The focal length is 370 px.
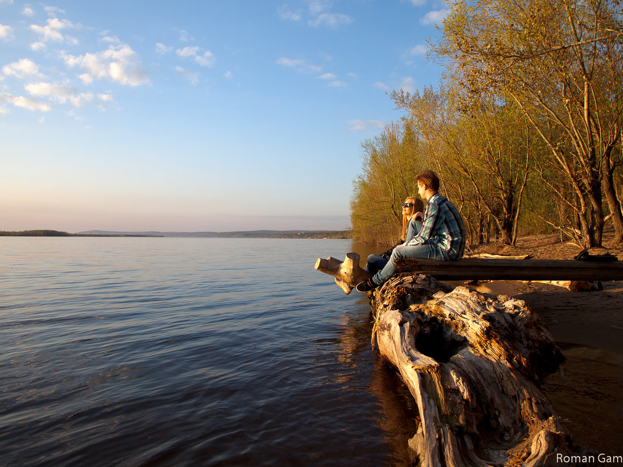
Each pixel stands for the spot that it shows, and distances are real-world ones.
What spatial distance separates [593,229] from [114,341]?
47.7 feet

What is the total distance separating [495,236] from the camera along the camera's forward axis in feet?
89.5

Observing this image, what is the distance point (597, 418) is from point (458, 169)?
17.1 m

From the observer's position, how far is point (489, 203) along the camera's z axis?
19.5 m

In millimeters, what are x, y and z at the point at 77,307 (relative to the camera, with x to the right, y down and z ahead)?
(-6290, 1997, 10186)

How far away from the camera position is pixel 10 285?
46.8 ft

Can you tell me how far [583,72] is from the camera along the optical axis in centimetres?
1023

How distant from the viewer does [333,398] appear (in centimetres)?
444

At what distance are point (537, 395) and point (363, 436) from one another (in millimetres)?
1595

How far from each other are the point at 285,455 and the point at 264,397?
121 cm

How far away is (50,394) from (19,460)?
147 centimetres

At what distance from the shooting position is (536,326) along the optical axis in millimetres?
3816

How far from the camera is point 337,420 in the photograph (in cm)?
392

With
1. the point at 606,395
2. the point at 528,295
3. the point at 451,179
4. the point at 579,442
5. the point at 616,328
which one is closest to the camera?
the point at 579,442

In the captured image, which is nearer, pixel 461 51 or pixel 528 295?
pixel 528 295

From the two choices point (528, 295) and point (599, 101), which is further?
point (599, 101)

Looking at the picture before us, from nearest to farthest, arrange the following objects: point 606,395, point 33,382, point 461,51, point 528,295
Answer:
point 606,395
point 33,382
point 528,295
point 461,51

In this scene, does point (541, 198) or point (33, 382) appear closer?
point (33, 382)

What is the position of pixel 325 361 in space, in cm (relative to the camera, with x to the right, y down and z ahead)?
(23, 200, 584)

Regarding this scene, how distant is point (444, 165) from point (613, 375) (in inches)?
679

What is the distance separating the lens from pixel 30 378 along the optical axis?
517 cm

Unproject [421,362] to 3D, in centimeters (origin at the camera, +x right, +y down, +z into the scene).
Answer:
(101, 118, 338)

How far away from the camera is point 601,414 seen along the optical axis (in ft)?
11.6
